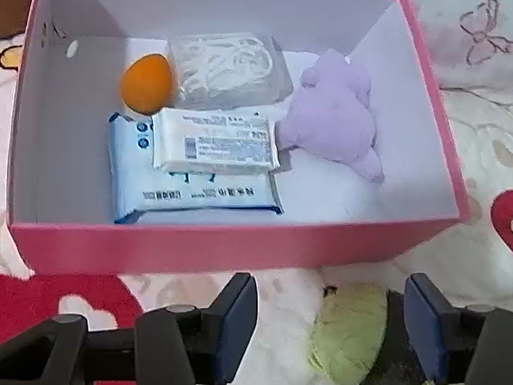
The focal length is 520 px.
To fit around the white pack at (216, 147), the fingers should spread 0.05 metres.
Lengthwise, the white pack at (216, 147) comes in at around 0.09 metres.
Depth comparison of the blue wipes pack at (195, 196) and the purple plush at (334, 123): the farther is the purple plush.
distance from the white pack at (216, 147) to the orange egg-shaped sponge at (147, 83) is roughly 0.07 metres
